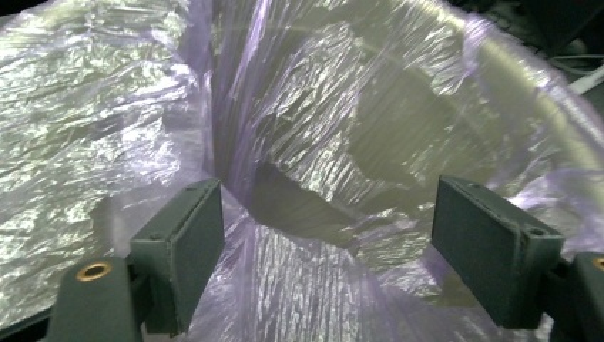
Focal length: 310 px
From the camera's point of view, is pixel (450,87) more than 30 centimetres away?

No.

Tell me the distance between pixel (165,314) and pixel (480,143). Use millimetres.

It comes to 133 millimetres.

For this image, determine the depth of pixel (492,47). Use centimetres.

12.4 centimetres, roughly.

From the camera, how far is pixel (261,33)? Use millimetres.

It's roughly 151 millimetres from the lens.

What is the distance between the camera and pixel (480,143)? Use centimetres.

That's 13.3 centimetres.

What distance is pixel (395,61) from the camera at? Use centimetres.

The depth is 14.8 centimetres.

